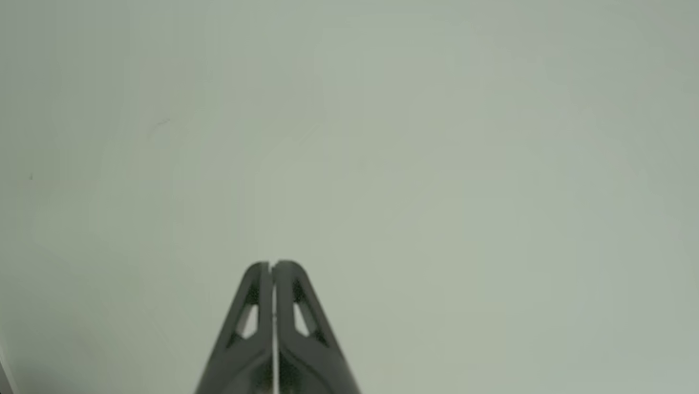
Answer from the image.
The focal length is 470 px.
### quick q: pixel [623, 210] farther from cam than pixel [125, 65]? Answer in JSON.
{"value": true}

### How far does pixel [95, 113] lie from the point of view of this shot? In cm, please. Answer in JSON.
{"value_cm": 52.0}

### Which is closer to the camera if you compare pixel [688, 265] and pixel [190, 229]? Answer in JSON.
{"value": "pixel [190, 229]"}

